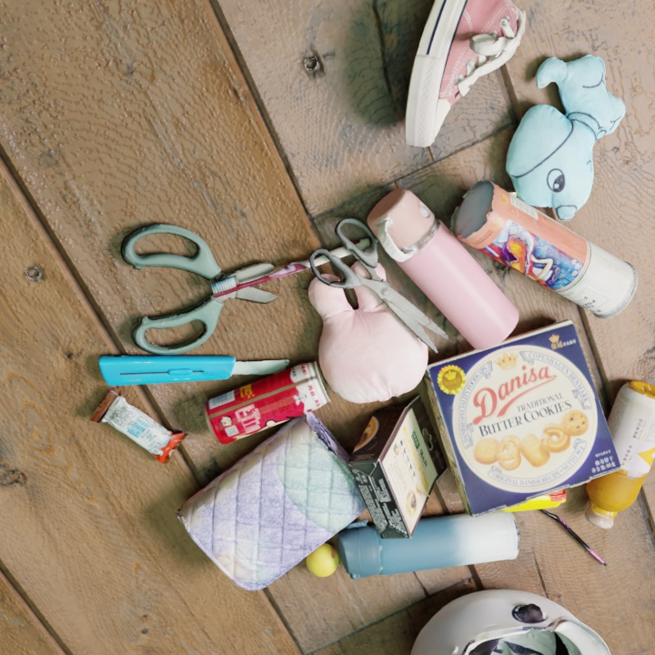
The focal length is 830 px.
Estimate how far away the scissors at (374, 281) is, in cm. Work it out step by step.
Edges: (311, 253), (448, 337)
True size across the line of sight ≈ 17.1 cm
Apparent size = √((448 − 311)² + (337 − 253)²) = 161 px
Distance = focal length × true size ÷ apparent size = 830 × 17.1 ÷ 161 = 88.2 cm
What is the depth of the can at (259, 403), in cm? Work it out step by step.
Edges: (209, 424), (323, 381)
True size across the line of sight ≈ 13.6 cm
Apparent size = √((323 − 209)² + (424 − 381)²) = 122 px
Distance = focal length × true size ÷ apparent size = 830 × 13.6 ÷ 122 = 92.5 cm
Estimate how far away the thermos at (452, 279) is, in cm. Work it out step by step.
Edges: (380, 200), (506, 338)
True size across the line of sight ≈ 20.1 cm
Apparent size = √((506 − 380)² + (338 − 200)²) = 187 px
Distance = focal length × true size ÷ apparent size = 830 × 20.1 ÷ 187 = 89.2 cm
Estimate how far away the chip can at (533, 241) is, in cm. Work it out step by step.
Edges: (461, 201), (633, 296)
True size across the line of sight ≈ 21.3 cm
Apparent size = √((633 − 461)² + (296 − 201)²) = 196 px
Distance = focal length × true size ÷ apparent size = 830 × 21.3 ÷ 196 = 90.2 cm
